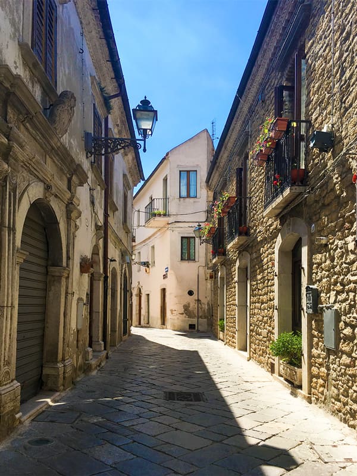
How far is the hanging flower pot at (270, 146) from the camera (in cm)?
762.9
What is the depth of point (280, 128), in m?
7.04
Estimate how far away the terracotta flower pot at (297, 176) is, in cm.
648.4
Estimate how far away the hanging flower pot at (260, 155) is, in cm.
804.7
